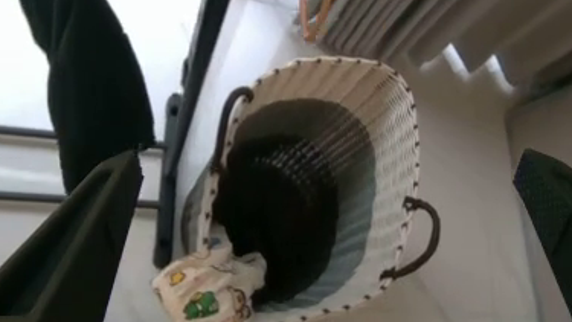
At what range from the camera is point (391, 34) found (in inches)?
66.71

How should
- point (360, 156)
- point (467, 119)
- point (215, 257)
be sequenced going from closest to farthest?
point (215, 257)
point (360, 156)
point (467, 119)

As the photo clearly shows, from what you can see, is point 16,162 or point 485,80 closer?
point 16,162

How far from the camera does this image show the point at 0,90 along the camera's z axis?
1354 mm

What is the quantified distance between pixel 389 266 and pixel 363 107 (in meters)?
0.427

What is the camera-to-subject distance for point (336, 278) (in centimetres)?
121.0

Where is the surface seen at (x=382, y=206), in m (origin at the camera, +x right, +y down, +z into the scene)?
(0.234, 0.112, 1.186)

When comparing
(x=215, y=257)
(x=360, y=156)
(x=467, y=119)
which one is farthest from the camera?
(x=467, y=119)

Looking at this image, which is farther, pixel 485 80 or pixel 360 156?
pixel 485 80

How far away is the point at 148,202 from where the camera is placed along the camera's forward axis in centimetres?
134.0

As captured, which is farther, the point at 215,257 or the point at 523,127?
the point at 523,127

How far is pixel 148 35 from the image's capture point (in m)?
1.522

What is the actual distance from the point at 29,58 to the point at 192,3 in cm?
51.7

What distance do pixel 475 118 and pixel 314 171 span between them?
789 mm

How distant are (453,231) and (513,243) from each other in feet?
0.840

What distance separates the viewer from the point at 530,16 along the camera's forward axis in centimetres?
160.8

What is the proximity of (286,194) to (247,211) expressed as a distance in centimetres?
13.2

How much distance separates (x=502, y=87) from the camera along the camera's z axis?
77.63 inches

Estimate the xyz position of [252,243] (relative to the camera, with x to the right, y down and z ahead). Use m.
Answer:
(-0.097, 0.241, 1.427)

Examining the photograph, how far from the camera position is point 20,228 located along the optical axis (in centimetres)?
128.0

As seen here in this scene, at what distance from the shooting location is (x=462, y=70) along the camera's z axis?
1.922 metres

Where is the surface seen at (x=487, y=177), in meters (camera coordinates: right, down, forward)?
(0.754, 0.064, 1.824)

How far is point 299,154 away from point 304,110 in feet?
0.693
